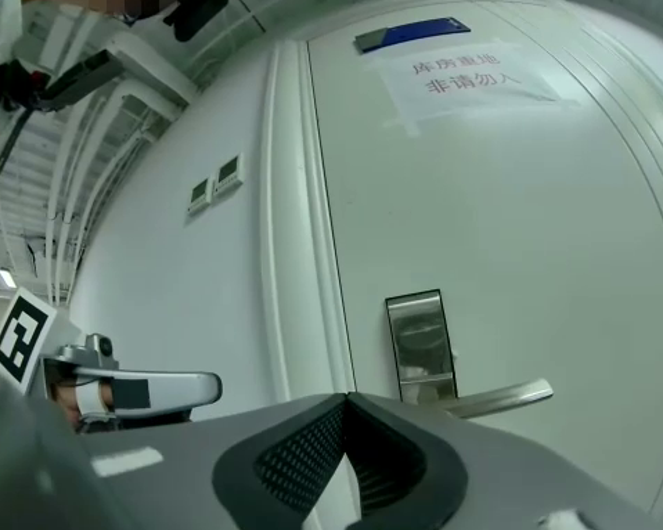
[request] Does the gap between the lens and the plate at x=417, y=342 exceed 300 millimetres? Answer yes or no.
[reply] No.
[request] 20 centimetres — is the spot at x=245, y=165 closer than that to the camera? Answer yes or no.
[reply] No.
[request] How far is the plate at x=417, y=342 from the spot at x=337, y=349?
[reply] 10.6 centimetres.
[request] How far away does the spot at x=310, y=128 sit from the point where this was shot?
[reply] 38.4 centimetres.
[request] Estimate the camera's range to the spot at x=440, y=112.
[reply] 28.2 centimetres.
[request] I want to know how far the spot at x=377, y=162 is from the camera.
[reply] 30.8 centimetres.
